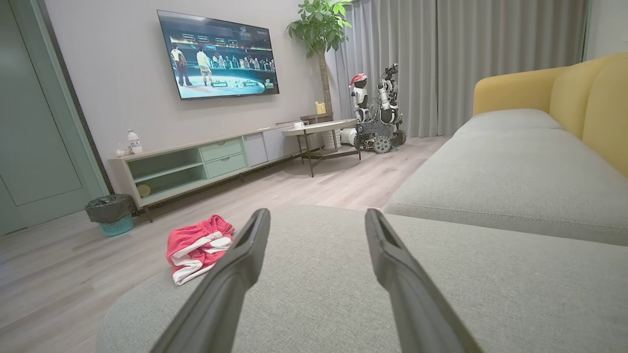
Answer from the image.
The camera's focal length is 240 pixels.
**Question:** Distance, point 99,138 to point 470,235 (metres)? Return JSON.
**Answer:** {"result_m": 2.37}

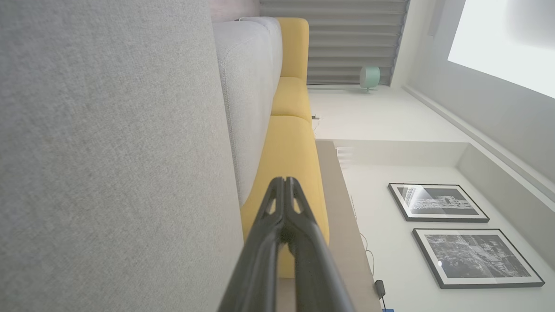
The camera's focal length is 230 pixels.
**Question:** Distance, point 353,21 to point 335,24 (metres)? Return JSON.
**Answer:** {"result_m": 0.25}

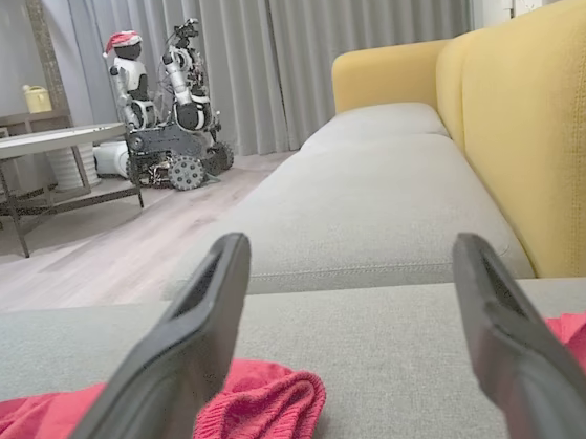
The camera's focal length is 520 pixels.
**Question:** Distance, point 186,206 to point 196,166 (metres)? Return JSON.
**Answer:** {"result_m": 0.50}

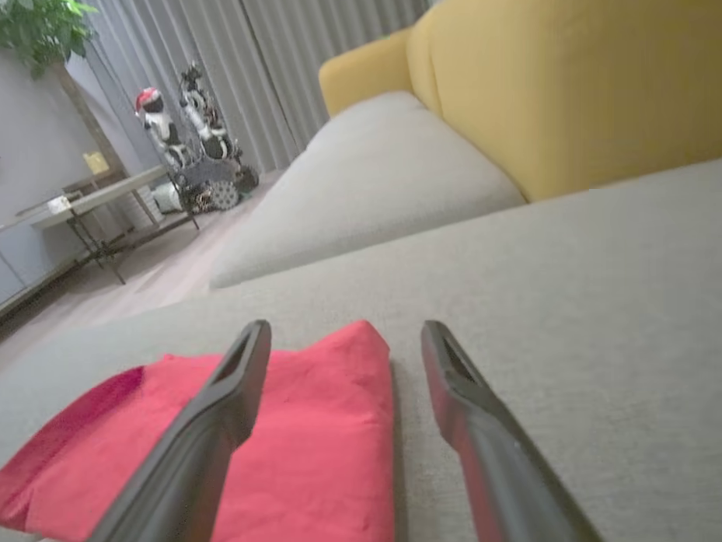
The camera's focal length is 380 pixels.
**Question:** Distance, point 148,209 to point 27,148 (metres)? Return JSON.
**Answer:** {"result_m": 0.87}

